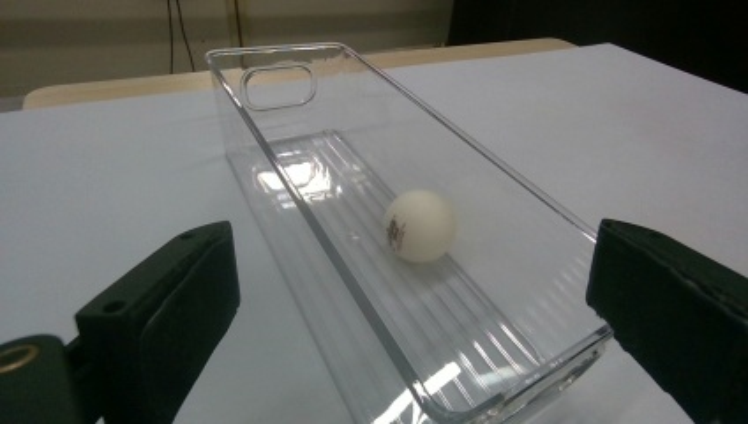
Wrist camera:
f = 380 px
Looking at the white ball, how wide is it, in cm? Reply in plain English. Side to side, the width of the white ball is about 3.7 cm.
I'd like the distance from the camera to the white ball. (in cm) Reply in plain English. The white ball appears at a camera distance of 19.7 cm.
